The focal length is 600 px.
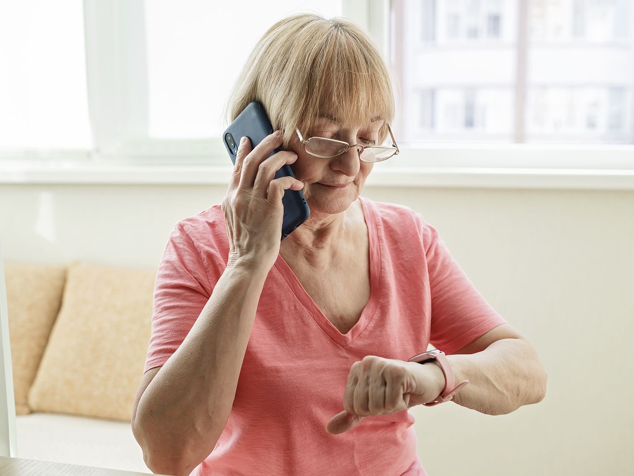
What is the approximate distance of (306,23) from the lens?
108 cm

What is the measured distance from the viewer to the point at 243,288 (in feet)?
3.13

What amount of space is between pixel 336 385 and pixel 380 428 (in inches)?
4.9

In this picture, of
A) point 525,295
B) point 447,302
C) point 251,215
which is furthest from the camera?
point 525,295

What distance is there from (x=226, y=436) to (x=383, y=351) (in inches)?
12.6

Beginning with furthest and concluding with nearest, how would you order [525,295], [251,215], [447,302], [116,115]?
1. [116,115]
2. [525,295]
3. [447,302]
4. [251,215]

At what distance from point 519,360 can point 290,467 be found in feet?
1.48

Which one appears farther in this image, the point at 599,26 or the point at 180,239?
the point at 599,26

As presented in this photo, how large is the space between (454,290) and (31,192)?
5.26 feet

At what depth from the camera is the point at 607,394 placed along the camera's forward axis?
5.52 ft

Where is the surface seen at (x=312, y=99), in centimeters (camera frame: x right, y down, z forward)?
(-1, -23, 101)

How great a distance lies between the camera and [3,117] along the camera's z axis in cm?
214

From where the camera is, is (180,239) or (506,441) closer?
(180,239)

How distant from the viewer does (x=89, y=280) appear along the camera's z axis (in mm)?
1974

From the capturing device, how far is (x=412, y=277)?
1.20 m

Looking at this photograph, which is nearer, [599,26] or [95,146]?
[599,26]

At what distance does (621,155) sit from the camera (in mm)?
1698

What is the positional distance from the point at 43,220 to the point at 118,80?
0.56m

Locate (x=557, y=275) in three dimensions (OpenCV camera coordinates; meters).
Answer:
(0.67, 0.10, 1.68)

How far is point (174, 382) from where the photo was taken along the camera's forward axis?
0.92 metres

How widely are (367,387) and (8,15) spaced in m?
1.94

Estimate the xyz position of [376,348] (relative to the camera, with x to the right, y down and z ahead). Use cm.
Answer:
(11, 20, 110)

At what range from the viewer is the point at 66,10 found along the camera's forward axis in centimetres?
203
